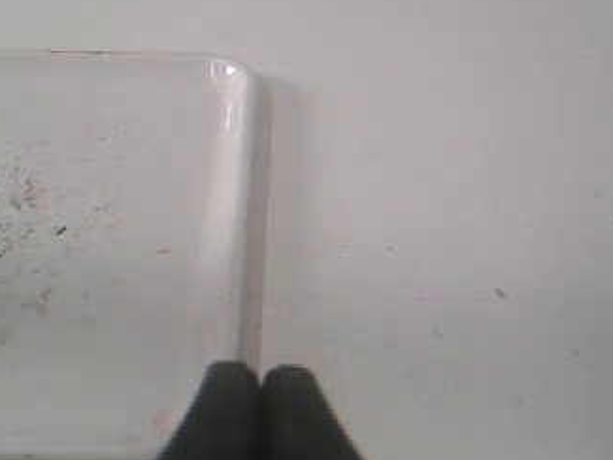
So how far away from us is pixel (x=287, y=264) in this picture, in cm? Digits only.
38.2
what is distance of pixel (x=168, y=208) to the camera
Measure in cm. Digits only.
40.7
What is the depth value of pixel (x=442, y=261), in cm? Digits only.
38.7
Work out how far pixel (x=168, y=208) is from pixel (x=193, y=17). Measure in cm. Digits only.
19.2
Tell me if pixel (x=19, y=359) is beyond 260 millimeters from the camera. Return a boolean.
True
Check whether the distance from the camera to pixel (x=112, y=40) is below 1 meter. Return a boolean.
True
